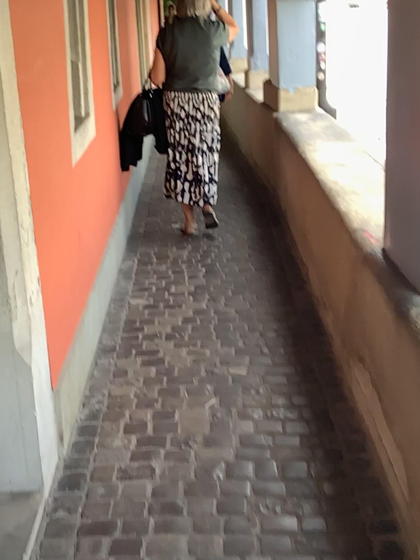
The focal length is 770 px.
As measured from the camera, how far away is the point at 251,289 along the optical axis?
14.0 feet

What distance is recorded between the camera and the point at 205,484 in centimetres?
250

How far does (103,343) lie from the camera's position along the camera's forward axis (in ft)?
11.9

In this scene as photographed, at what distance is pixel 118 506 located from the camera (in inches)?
94.7

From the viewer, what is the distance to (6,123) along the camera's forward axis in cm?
205

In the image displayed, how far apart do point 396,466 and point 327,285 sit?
133cm

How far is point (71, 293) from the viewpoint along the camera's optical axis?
280 cm

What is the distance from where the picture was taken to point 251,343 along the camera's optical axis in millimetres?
3577

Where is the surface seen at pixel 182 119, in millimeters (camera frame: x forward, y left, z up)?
(4931, 172, 1034)

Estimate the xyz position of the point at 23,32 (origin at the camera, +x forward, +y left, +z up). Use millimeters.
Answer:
(2323, 567, 755)

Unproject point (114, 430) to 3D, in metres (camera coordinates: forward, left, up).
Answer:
(2.85, 0.35, -0.55)

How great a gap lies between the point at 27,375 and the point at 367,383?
115cm

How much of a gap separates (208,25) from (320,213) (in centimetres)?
186

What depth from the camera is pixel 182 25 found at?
4.76 meters

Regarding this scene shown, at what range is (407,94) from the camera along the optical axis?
7.35 ft
